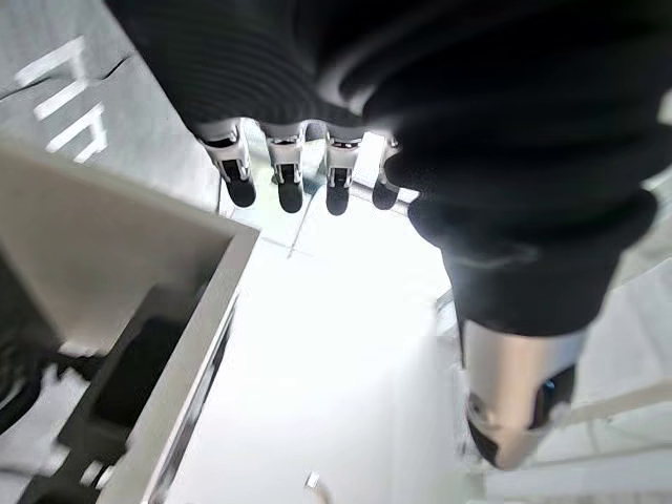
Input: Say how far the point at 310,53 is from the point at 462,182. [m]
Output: Straight line: 0.042m.
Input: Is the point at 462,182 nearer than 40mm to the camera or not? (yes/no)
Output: no
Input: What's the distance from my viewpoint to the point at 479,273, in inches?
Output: It's 3.7in away.
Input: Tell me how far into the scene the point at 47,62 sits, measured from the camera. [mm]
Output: Approximately 934mm.
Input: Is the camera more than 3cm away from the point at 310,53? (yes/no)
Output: yes
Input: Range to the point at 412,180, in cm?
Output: Depth: 8.0cm.
